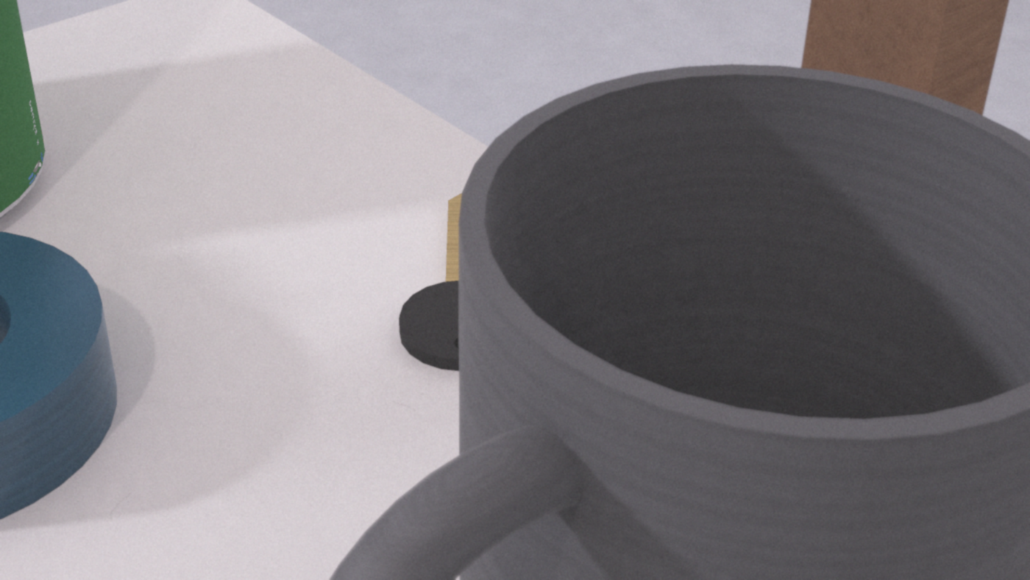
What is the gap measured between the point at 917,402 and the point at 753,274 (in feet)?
0.101

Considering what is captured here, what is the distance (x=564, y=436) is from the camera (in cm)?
15.9

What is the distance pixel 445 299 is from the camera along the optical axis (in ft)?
0.955

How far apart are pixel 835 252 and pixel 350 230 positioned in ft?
0.413

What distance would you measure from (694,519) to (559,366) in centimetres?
2.1

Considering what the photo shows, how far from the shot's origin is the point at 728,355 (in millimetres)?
234

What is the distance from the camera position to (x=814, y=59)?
1.649 m

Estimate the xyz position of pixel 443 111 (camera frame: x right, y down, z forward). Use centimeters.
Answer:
(-10.6, -26.2, 220.2)

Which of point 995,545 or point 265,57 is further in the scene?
point 265,57

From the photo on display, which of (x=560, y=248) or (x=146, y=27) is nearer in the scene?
(x=560, y=248)

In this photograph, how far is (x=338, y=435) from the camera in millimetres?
263

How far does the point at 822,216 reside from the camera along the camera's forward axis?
0.217 metres

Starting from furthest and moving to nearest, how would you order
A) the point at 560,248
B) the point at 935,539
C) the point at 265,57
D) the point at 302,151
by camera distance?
the point at 265,57, the point at 302,151, the point at 560,248, the point at 935,539

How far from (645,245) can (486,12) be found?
2299mm

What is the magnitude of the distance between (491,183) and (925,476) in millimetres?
63

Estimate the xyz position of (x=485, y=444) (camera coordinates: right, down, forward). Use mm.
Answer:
(-3, 16, 158)

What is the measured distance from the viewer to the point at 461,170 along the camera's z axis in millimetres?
335

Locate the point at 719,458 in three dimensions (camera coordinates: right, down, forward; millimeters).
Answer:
(20, 17, 149)

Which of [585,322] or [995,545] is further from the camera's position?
[585,322]

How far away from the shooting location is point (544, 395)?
0.159 meters

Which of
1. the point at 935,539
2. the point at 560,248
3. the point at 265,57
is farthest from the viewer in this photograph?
the point at 265,57

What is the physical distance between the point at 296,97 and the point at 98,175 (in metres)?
0.054

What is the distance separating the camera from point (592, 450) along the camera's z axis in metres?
0.157
